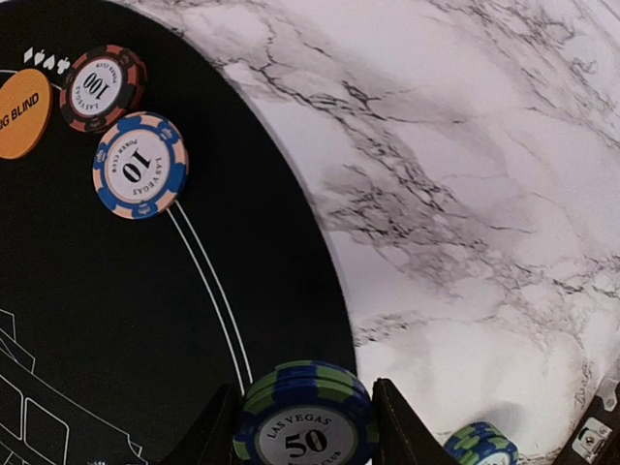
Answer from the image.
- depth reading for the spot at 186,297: 5.2 inches
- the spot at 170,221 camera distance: 5.2 inches
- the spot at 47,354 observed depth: 5.1 inches
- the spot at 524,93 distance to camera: 5.5 inches
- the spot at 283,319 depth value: 5.4 inches
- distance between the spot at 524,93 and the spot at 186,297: 7.7 inches
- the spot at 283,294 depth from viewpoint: 5.3 inches
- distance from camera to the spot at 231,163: 5.2 inches
